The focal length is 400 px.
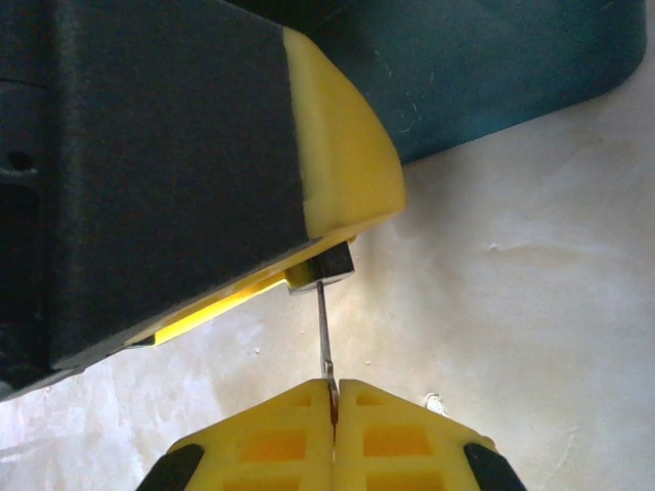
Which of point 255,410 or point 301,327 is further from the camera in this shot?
point 301,327

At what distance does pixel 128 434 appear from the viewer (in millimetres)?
187

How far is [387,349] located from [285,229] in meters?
0.068

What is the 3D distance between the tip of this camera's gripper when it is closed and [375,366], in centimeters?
2.9

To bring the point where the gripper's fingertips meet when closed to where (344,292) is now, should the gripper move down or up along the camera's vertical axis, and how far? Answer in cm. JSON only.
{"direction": "up", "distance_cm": 2.1}

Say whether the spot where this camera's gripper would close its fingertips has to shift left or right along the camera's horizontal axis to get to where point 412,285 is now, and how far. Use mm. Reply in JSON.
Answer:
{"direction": "right", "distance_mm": 25}

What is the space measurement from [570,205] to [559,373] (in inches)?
1.62

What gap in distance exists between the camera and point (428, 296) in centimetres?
11.6

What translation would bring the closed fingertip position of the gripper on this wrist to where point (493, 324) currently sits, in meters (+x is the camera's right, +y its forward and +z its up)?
(0.042, 0.009, 0.016)

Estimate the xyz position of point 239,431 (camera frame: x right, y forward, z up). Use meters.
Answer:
(-0.015, 0.069, -0.031)

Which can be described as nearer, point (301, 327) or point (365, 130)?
point (365, 130)

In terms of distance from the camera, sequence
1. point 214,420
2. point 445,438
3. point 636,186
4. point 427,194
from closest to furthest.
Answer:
point 445,438 < point 636,186 < point 427,194 < point 214,420

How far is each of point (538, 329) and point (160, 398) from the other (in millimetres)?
159

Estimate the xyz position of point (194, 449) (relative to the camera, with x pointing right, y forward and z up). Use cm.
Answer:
(-2.1, 6.3, -3.1)

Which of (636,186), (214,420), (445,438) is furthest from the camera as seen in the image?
(214,420)

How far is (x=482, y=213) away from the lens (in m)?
0.113

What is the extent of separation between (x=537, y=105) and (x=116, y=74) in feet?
0.333

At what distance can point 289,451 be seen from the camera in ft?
0.233

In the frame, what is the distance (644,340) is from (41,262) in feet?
0.354

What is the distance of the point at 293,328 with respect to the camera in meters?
0.144

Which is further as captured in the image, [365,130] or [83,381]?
[83,381]

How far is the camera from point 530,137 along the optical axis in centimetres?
11.1

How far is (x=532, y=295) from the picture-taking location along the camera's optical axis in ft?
0.324

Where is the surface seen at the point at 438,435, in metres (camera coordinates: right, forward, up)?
(0.018, 0.067, -0.031)

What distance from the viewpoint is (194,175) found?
5.6 cm

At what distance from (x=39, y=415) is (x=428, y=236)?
0.274m

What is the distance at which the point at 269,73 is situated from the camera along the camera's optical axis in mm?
66
